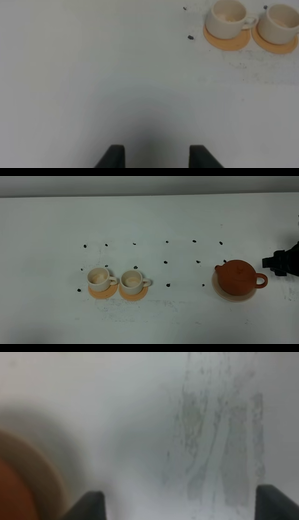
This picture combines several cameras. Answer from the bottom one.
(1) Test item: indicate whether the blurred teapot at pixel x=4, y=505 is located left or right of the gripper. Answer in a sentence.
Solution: In this image, the blurred teapot at pixel x=4, y=505 sits on the gripper's left.
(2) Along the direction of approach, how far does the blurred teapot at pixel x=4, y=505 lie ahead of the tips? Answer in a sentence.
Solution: The fingertips would draw even with the blurred teapot at pixel x=4, y=505 after a forward move of 35 millimeters.
